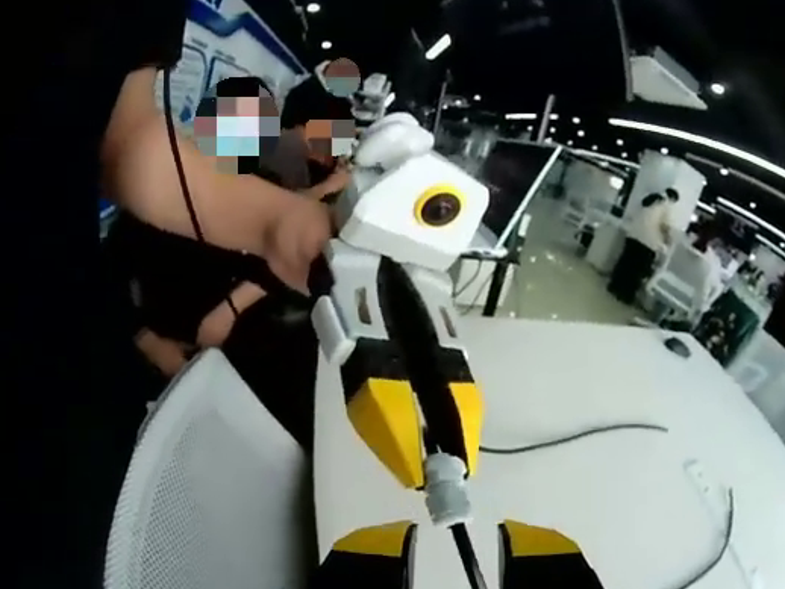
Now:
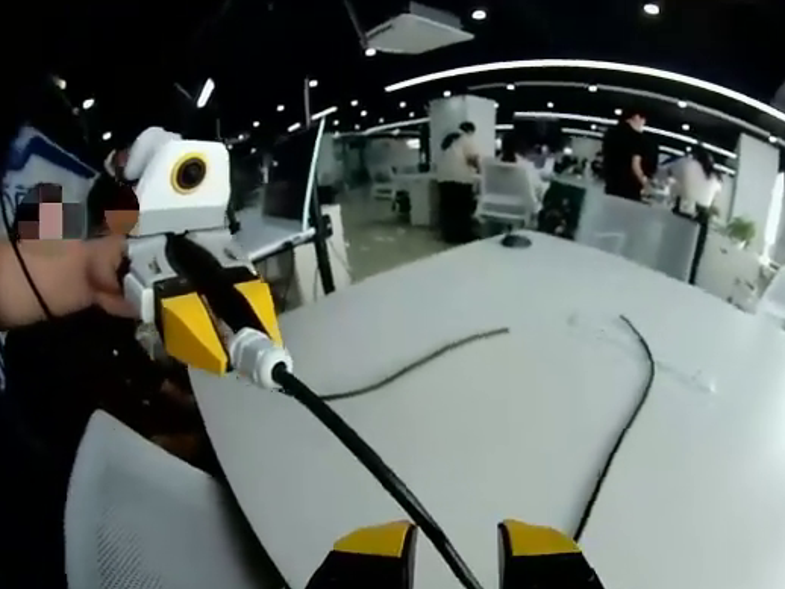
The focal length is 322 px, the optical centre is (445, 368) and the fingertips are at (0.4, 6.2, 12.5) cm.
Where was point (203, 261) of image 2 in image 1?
[421, 328]
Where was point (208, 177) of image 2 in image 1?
[456, 221]
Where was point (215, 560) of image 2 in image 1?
[266, 529]
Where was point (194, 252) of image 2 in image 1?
[412, 306]
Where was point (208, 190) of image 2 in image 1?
[451, 233]
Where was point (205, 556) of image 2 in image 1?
[258, 521]
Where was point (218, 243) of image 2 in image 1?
[438, 296]
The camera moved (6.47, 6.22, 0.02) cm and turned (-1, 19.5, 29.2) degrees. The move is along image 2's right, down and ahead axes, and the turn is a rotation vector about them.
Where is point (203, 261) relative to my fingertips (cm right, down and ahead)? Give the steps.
Match in image 1: (421, 328)
Lens distortion: too large to triangulate
Depth by eye ≈ 13.6 cm
Right of the camera ≈ -13.6 cm
Down from the camera ≈ -6.1 cm
Offset = (right, down, depth) − fingertips = (-13.6, -6.1, 13.6) − (0.4, 6.2, 12.5) = (-14.0, -12.3, 1.1) cm
Between the fingers? no
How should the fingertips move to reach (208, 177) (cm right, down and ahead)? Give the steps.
Match in image 1: (456, 221)
Lens distortion: too large to triangulate
Depth by eye ≈ 13.8 cm
Right of the camera ≈ -15.5 cm
Down from the camera ≈ -12.5 cm
Offset = (right, down, depth) − fingertips = (-15.5, -12.5, 13.8) − (0.4, 6.2, 12.5) = (-15.9, -18.7, 1.3) cm
Between the fingers? no
